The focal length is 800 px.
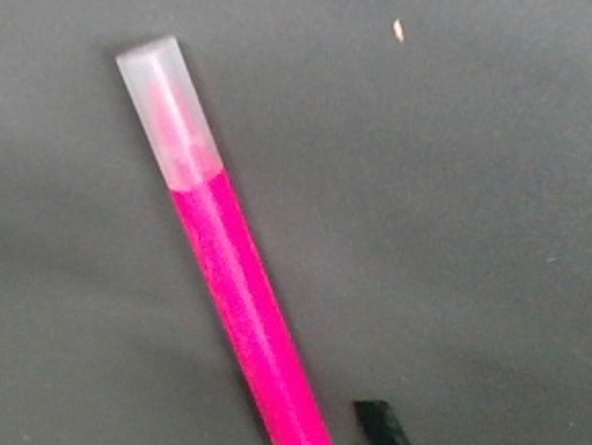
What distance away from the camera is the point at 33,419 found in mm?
241

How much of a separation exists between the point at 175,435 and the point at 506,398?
9.8cm

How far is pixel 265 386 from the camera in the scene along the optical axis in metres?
0.224

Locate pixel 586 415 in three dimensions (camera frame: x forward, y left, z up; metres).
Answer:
(0.242, -0.082, -0.054)

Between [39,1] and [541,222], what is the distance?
14.0cm

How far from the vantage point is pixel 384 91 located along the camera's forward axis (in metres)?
0.200

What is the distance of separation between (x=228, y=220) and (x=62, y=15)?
6.7 cm

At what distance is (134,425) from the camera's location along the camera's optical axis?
0.242 metres

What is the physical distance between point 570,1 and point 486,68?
0.024 m

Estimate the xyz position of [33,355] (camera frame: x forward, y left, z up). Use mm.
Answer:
(231, 78, -40)

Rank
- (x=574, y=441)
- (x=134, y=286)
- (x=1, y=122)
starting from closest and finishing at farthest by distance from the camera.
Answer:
(x=1, y=122)
(x=134, y=286)
(x=574, y=441)

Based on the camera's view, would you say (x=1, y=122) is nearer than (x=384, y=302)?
Yes

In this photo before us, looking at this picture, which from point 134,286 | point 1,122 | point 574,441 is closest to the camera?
point 1,122

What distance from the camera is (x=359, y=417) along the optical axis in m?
0.150

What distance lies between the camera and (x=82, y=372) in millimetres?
234

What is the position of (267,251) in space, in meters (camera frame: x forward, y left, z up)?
(0.218, 0.008, -0.008)

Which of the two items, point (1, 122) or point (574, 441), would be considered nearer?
point (1, 122)

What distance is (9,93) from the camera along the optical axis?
197 mm

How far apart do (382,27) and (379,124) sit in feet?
0.080

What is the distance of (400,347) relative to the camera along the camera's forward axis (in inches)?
9.12

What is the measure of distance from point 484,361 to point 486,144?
0.213 ft

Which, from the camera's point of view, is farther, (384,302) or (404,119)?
(384,302)

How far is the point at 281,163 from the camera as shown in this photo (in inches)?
8.16
